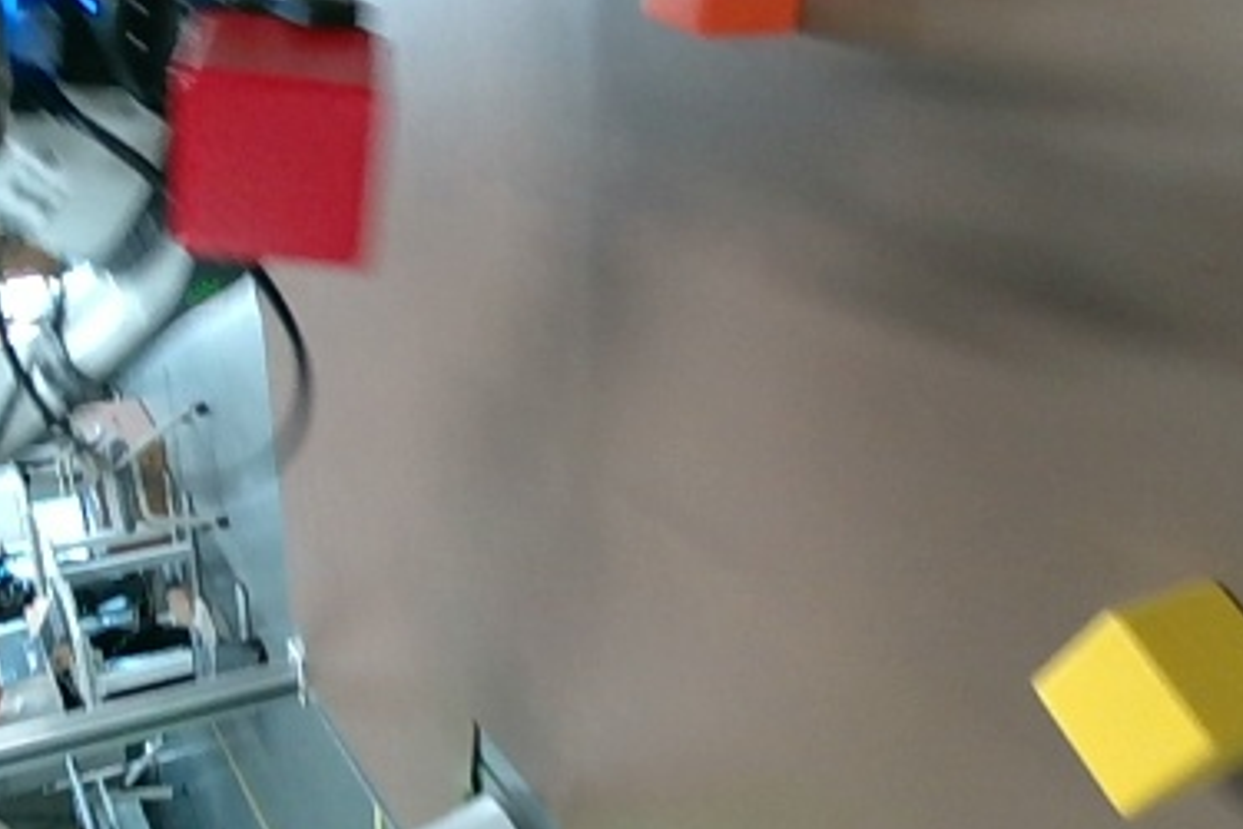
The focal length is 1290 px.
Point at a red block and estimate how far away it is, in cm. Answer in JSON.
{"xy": [273, 101], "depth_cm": 34.6}
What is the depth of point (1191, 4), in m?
0.389
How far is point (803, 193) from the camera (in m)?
0.572
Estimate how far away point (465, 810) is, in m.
1.059
